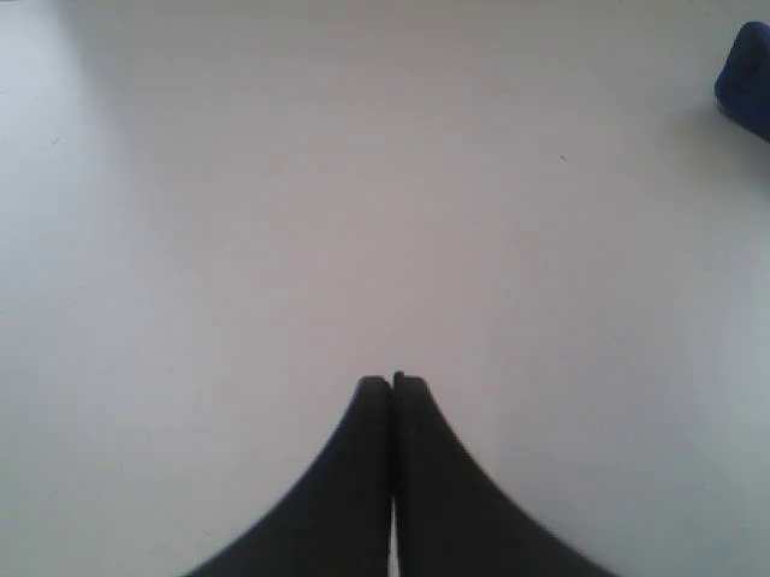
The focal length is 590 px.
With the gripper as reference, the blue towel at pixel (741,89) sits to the right.
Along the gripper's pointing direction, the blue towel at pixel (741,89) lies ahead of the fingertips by 33.6 centimeters.
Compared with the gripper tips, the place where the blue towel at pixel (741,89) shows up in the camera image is higher.
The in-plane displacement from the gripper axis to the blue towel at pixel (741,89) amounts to 25.0 centimeters right and 3.8 centimeters up.
